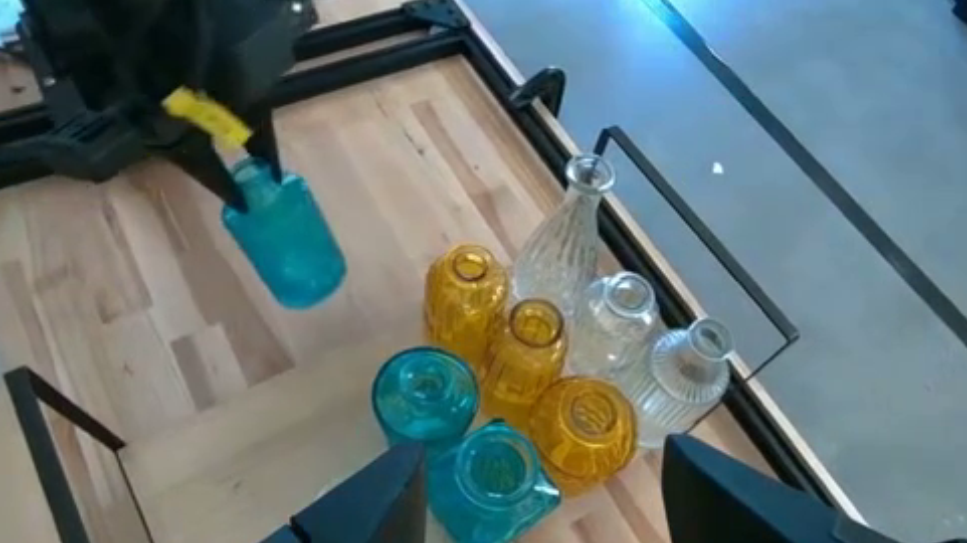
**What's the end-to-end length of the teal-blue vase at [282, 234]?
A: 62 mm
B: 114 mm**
B

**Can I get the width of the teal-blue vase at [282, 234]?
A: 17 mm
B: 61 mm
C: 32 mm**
B

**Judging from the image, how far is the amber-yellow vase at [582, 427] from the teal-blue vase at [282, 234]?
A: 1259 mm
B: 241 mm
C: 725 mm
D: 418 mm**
B

